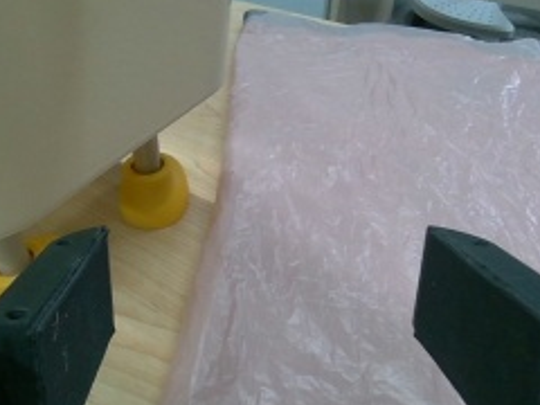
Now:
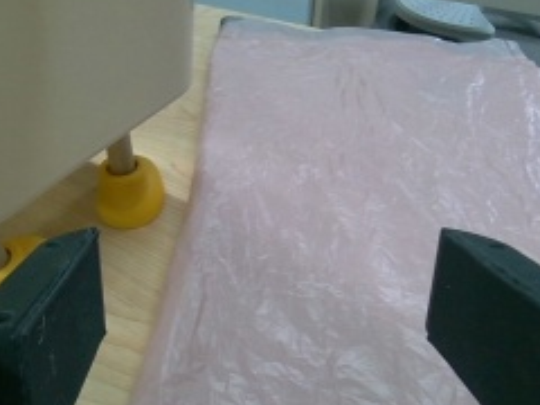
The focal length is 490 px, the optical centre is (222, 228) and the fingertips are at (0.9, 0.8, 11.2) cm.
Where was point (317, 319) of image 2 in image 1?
[350, 330]
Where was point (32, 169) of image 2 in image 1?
[60, 169]
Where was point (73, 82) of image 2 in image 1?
[109, 77]
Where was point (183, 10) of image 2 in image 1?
[221, 7]
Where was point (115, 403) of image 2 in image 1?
out of view
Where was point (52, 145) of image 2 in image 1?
[81, 144]
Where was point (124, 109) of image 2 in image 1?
[157, 108]
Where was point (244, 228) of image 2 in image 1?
[273, 232]
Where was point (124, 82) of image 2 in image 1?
[160, 78]
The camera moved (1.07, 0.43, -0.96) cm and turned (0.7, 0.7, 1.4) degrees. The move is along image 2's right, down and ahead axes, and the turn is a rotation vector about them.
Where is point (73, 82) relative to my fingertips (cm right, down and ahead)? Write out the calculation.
Match in image 1: (109, 77)
Lens distortion: small
Without the rotation = (109, 77) rotated by (-0.7, -0.7, -1.4) degrees = (100, 86)
Disparity in x = 100 - 73 = 27 px
Pixels from centre = 100 - 222 = -122 px
Depth = (focal length · move right - pixels from centre · move ahead) / disparity = (490 · 1.07 - (-122) · (-0.96)) / 27 = (524.3 - 117.12) / 27 = 407.18 / 27 = 15.1 cm
Right of the camera = (x - centre x) · depth / focal length = (73 - 222) · 15.1 / 490 = -4.6 cm
Down from the camera = (y - centre y) · depth / focal length = (82 - 228) · 15.1 / 490 = -4.5 cm
Offset = (right, down, depth) - fingertips = (-4.6, -4.5, 15.1) - (0.9, 0.8, 11.2) = (-5.5, -5.3, 3.9) cm
Between the fingers? no
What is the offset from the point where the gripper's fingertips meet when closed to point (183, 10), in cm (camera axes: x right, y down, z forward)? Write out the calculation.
Match in image 1: (221, 7)
Lens distortion: small
Without the rotation = (221, 7) rotated by (-0.7, -0.7, -1.4) degrees = (210, 14)
Disparity in x = 210 - 183 = 27 px
Pixels from centre = 210 - 222 = -12 px
Depth = (focal length · move right - pixels from centre · move ahead) / disparity = (490 · 1.07 - (-12) · (-0.96)) / 27 = (524.3 - 11.52) / 27 = 512.78 / 27 = 19.0 cm
Right of the camera = (x - centre x) · depth / focal length = (183 - 222) · 19.0 / 490 = -1.5 cm
Down from the camera = (y - centre y) · depth / focal length = (10 - 228) · 19.0 / 490 = -8.5 cm
Offset = (right, down, depth) - fingertips = (-1.5, -8.5, 19.0) - (0.9, 0.8, 11.2) = (-2.4, -9.3, 7.8) cm
Between the fingers? no
